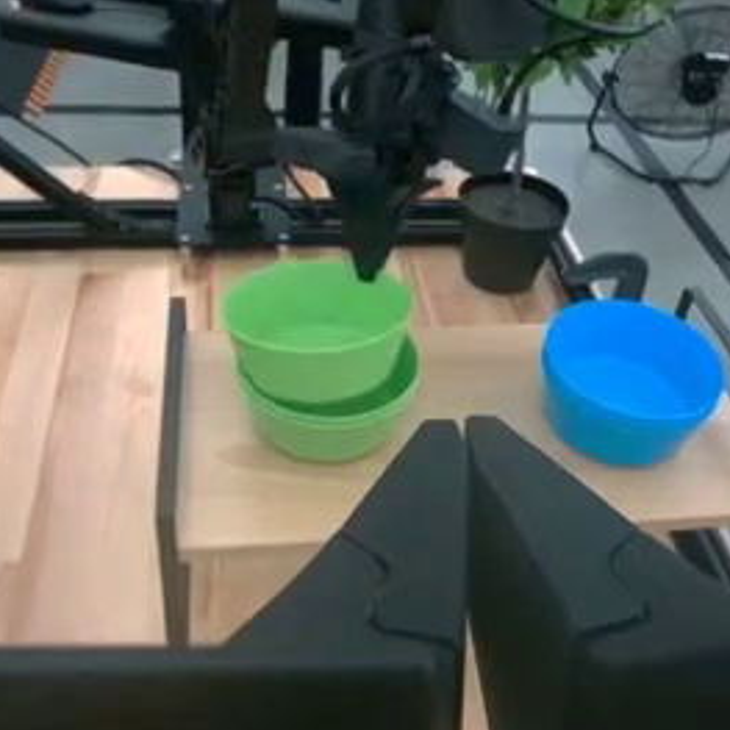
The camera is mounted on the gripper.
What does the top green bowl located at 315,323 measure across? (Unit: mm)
Around 114 millimetres.

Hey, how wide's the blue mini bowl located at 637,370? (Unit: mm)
Around 114 millimetres.

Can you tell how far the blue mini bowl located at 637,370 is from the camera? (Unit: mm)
Around 628 millimetres.

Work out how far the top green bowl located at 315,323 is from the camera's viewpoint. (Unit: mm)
Around 624 millimetres.

